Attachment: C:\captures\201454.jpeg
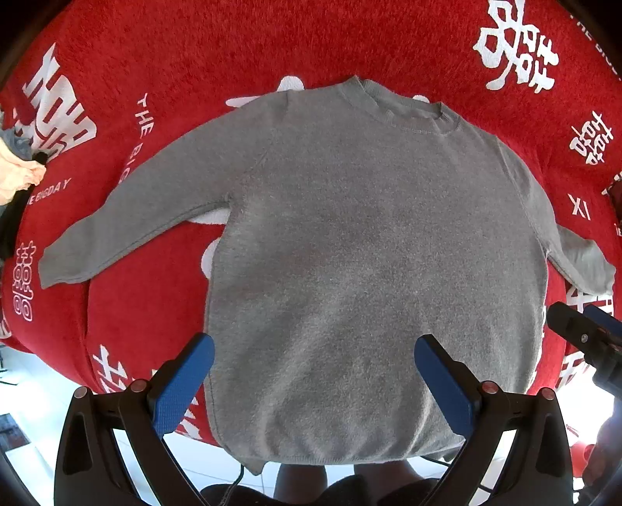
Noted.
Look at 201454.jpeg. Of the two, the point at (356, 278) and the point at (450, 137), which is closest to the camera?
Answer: The point at (356, 278), it seems.
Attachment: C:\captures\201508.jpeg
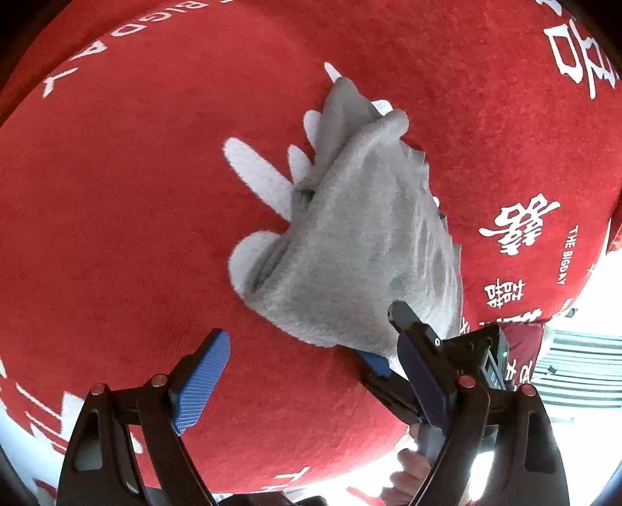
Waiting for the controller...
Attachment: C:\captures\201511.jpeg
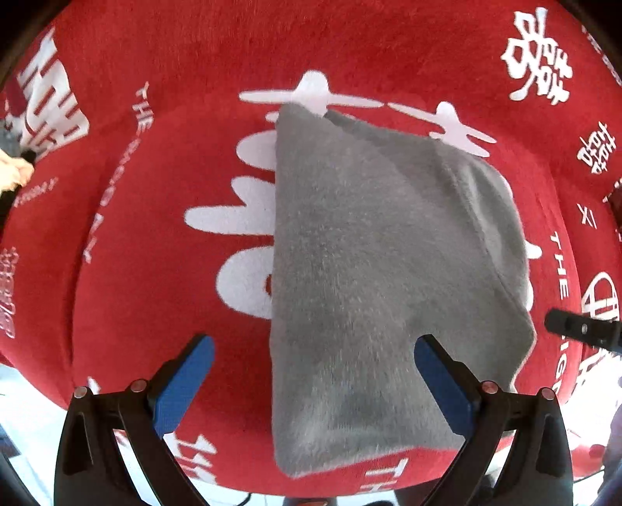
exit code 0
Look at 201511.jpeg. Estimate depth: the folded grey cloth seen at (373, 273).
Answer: It's about 0.135 metres away.
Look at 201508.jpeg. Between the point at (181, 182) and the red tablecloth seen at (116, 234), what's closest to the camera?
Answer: The red tablecloth seen at (116, 234), I think.
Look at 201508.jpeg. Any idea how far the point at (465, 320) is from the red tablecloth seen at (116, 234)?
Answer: Close to 0.798 metres.
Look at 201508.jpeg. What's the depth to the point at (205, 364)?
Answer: It's roughly 0.084 metres from the lens.
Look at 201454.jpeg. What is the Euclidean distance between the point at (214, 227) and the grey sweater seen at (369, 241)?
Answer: It's about 0.155 metres.
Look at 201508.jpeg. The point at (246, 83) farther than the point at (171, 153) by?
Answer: Approximately 0.034 metres.
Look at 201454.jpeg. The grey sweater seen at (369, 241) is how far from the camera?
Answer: Depth: 0.217 metres.
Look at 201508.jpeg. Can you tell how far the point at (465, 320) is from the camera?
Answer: 0.614 metres from the camera.
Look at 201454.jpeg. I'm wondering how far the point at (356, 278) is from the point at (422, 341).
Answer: Approximately 0.112 metres.
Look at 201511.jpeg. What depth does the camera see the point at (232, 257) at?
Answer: 0.184 metres.
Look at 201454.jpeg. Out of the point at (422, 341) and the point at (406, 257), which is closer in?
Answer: The point at (422, 341) is the nearer one.
